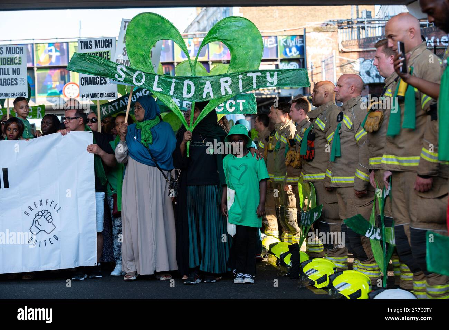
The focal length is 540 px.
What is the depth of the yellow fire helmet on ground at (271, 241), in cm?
978.9
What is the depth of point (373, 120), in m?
5.766
